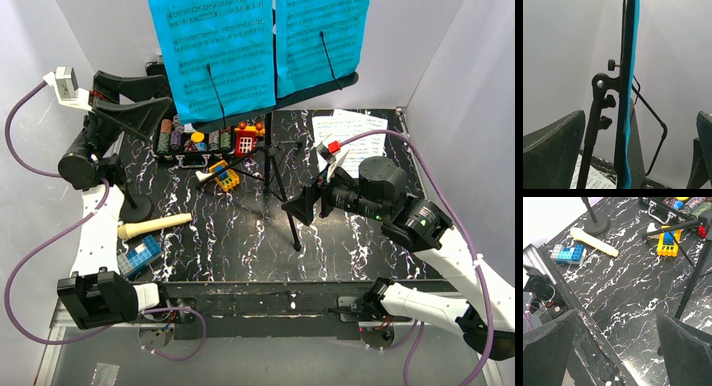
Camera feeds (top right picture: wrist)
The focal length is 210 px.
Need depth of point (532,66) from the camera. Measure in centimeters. 74 cm
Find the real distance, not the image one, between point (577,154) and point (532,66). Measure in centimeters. 67 cm
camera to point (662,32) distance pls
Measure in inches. 33 in
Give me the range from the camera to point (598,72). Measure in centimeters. 104 cm
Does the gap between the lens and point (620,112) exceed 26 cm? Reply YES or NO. NO
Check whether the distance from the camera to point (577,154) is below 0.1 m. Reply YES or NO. NO
